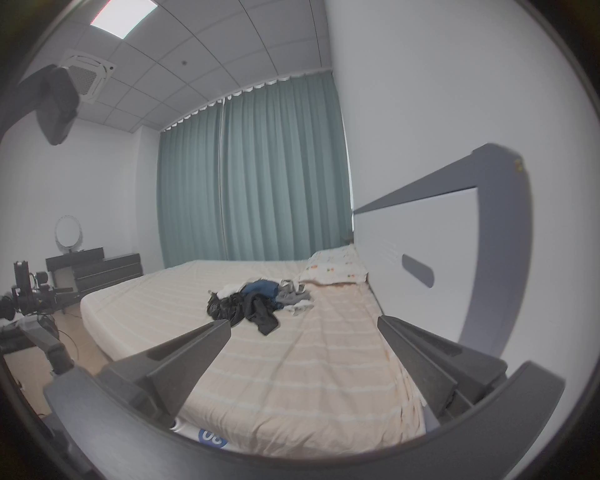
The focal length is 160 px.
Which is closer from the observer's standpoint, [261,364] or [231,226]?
[261,364]

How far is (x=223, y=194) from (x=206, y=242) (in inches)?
30.61

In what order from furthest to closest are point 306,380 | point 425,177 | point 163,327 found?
point 163,327, point 306,380, point 425,177

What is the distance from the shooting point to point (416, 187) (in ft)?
0.97

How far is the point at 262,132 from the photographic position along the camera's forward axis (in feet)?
6.23

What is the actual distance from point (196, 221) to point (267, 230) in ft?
4.11

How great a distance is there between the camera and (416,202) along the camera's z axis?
29.8cm

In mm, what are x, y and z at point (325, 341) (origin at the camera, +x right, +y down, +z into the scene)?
(87, 335, 480)

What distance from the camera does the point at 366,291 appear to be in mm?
759

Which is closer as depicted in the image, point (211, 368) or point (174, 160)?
point (211, 368)

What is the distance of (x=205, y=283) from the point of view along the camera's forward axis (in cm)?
110.1

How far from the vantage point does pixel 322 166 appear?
71.95 inches

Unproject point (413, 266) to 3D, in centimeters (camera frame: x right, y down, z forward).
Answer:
(25.8, 6.0, 31.7)

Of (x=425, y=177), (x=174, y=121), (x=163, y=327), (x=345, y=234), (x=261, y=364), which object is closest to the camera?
(x=425, y=177)

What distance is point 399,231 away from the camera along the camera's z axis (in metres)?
0.40

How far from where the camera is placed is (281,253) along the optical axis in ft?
6.72

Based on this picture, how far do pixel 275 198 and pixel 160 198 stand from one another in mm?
2388

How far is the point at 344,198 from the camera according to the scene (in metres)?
1.84

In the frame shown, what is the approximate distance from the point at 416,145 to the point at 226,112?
2.80 m

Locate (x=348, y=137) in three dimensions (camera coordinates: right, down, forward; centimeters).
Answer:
(48.2, -100.8, 138.7)

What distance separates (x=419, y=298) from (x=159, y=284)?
160.5cm

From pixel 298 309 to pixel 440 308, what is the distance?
1.854ft

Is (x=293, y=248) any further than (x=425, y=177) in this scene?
Yes
